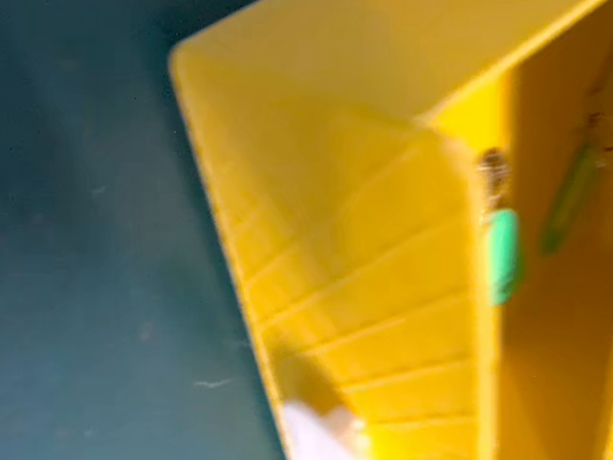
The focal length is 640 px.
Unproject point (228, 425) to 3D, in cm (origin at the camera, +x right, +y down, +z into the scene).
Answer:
(-2.2, 5.0, 18.0)

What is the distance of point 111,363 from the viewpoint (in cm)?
14.3

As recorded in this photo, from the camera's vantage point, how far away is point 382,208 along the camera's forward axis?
9.5 cm

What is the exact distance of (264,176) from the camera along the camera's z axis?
0.115 meters

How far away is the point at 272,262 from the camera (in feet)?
0.419

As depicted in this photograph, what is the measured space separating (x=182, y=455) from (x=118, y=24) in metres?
0.107

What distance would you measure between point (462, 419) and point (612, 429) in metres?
0.084

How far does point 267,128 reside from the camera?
0.107m

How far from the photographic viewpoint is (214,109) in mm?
116

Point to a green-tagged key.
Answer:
(506, 256)

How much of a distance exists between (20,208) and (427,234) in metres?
0.073

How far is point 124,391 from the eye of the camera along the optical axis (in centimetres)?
14.9

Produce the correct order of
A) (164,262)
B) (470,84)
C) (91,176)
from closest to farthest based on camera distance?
(470,84) < (91,176) < (164,262)

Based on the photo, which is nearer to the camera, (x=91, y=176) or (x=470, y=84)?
(x=470, y=84)

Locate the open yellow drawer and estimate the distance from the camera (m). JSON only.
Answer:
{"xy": [335, 217], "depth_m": 0.104}

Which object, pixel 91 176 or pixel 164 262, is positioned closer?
pixel 91 176

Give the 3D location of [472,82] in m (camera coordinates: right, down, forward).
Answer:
(0.022, -0.019, 0.086)

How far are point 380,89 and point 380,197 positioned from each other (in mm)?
15

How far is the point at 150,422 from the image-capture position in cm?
15.8
